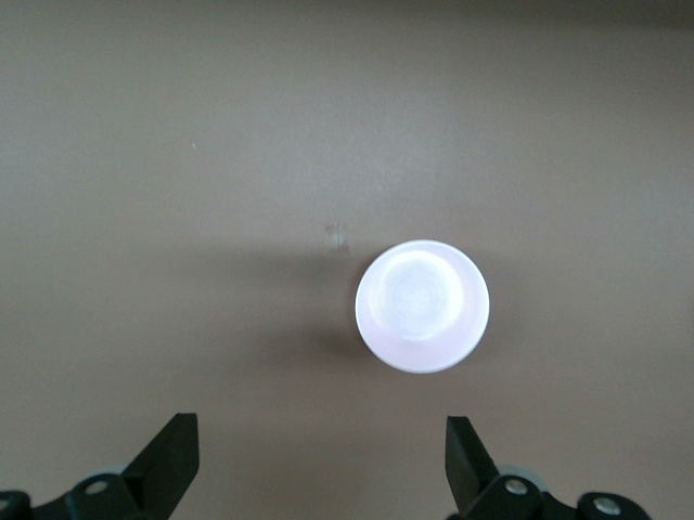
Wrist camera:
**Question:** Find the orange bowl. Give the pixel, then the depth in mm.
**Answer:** The camera can't see the orange bowl from here.

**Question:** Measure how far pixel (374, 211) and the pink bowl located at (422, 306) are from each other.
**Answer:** Looks like 104 millimeters.

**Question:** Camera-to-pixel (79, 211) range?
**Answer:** Somewhere near 401 millimeters.

